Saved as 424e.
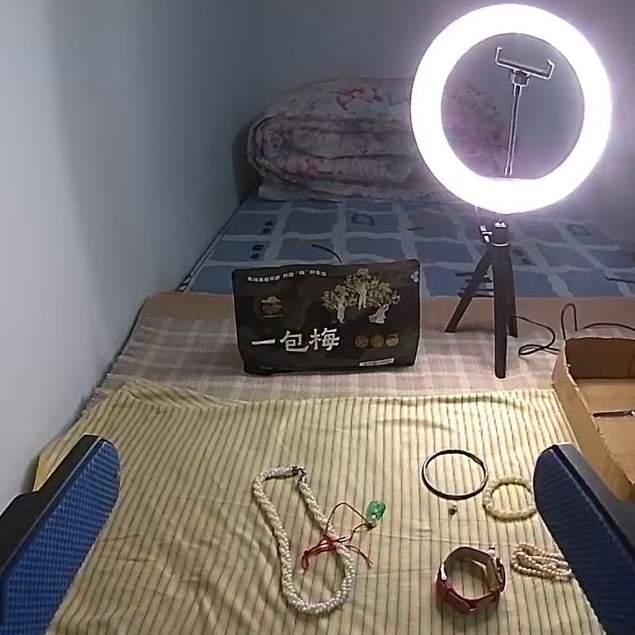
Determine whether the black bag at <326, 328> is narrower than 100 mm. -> no
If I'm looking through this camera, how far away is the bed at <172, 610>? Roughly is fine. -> 356 mm
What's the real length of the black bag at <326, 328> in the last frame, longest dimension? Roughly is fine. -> 239 mm
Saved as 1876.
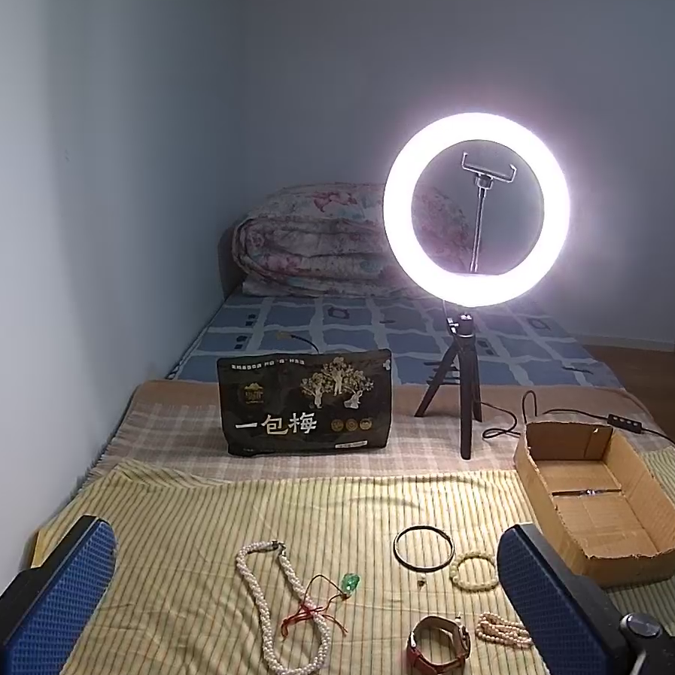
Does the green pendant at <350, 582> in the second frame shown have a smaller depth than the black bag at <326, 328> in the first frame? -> yes
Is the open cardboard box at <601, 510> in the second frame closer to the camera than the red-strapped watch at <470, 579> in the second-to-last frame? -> no
